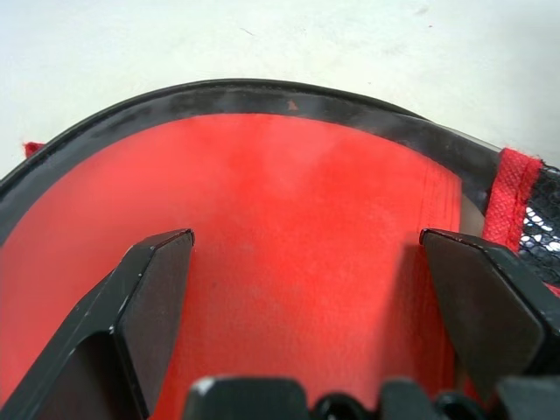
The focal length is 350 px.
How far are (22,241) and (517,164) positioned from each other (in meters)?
0.162

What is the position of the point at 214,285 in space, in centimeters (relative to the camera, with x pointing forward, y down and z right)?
(10.2, 2.2, -1.9)

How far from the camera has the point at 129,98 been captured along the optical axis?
0.152m

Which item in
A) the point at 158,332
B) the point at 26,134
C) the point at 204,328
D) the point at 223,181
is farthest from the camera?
the point at 26,134

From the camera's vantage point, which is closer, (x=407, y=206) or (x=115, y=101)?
(x=407, y=206)

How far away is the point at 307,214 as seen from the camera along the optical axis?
0.114 meters

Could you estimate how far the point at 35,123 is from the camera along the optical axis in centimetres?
16.3

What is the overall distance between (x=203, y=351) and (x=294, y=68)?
0.458ft

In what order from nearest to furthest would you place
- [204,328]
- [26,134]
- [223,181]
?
[204,328]
[223,181]
[26,134]

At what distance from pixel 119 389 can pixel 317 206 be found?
7.6cm

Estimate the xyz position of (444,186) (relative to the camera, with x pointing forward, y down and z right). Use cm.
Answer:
(11.7, -0.8, 5.6)

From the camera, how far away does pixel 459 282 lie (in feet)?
0.270

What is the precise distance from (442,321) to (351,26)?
16.2cm

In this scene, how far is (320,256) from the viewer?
10.5 cm

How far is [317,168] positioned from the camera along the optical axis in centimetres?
12.5

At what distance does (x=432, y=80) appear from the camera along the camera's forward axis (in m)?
0.159

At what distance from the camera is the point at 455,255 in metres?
0.084

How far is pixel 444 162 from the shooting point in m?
0.119

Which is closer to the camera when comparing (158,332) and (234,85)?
(158,332)

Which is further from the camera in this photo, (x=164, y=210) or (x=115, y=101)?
(x=115, y=101)

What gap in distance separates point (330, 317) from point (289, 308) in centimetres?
1.2

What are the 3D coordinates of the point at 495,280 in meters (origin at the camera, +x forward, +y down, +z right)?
(0.069, 0.014, 0.044)

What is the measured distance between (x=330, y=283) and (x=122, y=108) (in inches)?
4.44
